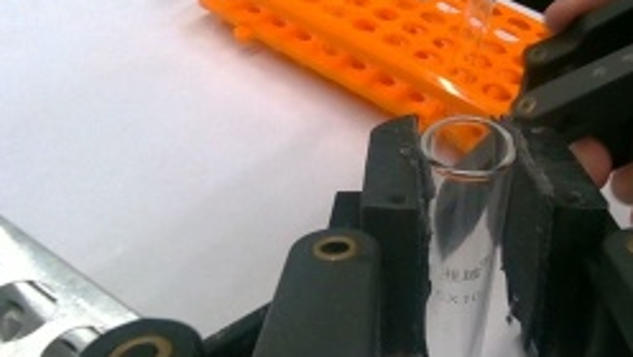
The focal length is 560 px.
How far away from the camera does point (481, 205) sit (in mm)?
85

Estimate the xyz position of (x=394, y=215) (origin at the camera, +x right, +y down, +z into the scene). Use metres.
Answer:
(0.011, 0.005, 0.076)

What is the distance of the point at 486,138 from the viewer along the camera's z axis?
8.6 centimetres

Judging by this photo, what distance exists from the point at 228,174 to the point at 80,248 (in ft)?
0.25

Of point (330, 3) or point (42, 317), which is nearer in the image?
point (42, 317)

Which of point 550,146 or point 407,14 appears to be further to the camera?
point 407,14

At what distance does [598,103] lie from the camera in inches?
5.84

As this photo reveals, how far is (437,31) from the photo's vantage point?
334 millimetres

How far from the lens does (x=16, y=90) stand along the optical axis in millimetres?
334

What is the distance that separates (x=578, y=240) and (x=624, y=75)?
9.5cm

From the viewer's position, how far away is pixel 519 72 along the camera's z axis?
31.3cm

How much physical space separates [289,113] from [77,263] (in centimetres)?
14.2

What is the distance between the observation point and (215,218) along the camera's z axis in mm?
282

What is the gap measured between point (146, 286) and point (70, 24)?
21.7 centimetres

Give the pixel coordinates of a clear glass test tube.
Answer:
[463,233]

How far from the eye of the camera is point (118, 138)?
12.34 inches

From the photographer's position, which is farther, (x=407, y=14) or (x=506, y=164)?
(x=407, y=14)

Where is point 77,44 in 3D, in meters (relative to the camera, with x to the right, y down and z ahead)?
(-0.147, -0.084, 0.369)
